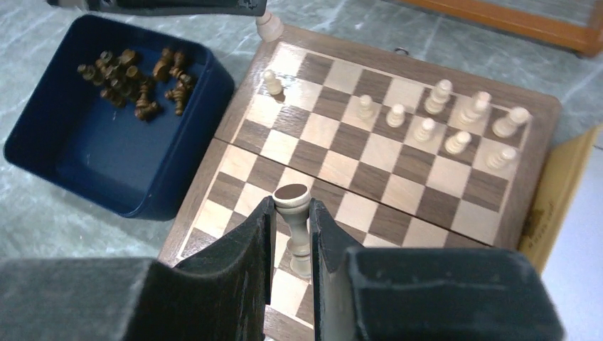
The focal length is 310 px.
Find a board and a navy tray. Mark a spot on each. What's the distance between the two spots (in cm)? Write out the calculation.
Board: pixel (411, 195), depth ≈ 26.9 cm
Navy tray: pixel (122, 160), depth ≈ 35.6 cm
Difference across the image ≈ 30.8 cm
Depth difference = 35.6 - 26.9 = 8.7 cm
Distance = √(difference across the image² + depth difference²) = √(30.8² + 8.7²) = 32.0 cm
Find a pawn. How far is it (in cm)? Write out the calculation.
Position in the image: (505, 126)
Edge pixels: (496, 135), (524, 109)
Apparent size = √((524 - 496)² + (135 - 109)²) = 38 px
Actual size ≈ 3.1 cm
Distance = focal length × actual size / apparent size = 310 × 3.1 / 38 = 25.3 cm
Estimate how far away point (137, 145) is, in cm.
35.7
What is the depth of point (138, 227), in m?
0.336
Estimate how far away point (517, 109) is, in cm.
24.0
